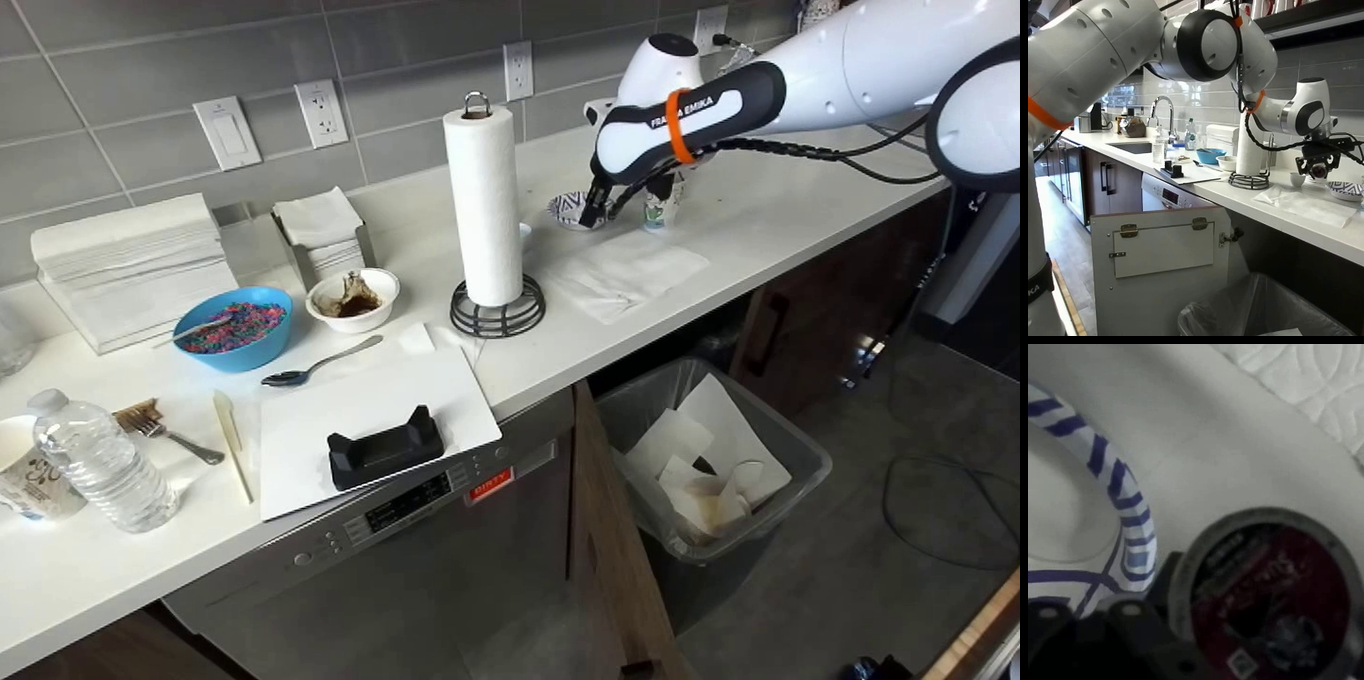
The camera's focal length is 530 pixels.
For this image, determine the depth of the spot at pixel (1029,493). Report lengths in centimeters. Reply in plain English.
That's 25.9 centimetres.
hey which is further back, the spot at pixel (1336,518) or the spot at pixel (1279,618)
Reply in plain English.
My answer is the spot at pixel (1336,518).
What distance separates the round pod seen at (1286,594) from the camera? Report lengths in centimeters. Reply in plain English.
Approximately 14.7 centimetres.
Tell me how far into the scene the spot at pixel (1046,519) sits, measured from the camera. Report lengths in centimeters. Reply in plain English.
It's roughly 26.7 centimetres from the lens.
